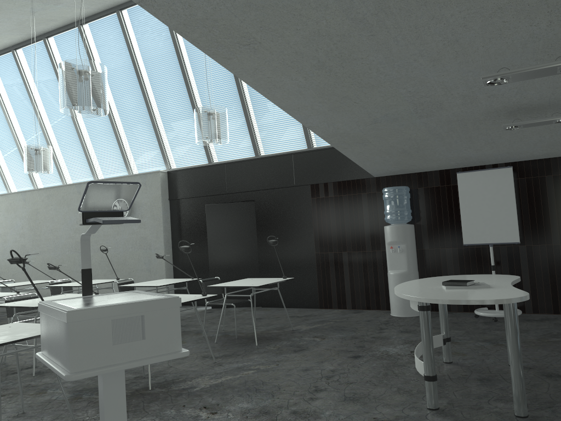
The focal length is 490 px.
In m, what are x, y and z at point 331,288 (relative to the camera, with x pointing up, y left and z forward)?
(-1.21, -0.79, 7.59)

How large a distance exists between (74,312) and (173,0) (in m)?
2.10

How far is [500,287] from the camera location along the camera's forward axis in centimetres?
340

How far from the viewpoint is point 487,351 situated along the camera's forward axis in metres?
4.56

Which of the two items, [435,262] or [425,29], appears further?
[435,262]

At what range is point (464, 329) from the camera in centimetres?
557

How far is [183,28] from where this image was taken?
344 cm

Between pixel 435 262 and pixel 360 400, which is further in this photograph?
pixel 435 262

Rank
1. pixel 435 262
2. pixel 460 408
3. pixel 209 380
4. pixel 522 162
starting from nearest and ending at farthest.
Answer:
pixel 460 408 → pixel 209 380 → pixel 522 162 → pixel 435 262

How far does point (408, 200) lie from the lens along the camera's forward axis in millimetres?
6736

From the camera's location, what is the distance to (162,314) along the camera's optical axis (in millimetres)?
2263

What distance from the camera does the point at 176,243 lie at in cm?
910

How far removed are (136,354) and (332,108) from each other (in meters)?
3.27

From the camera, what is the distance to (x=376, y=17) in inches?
129

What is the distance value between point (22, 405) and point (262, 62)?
3.17 metres

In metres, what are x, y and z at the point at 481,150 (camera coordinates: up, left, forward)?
(0.73, -2.47, 5.95)

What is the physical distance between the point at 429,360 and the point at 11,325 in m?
2.94

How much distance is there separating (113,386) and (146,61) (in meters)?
7.42

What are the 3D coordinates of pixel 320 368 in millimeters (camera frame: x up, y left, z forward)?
(-1404, -353, 4315)

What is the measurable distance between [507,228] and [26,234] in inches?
386

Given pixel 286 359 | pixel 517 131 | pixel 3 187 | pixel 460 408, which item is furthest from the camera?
pixel 3 187

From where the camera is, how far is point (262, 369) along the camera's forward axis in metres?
4.38
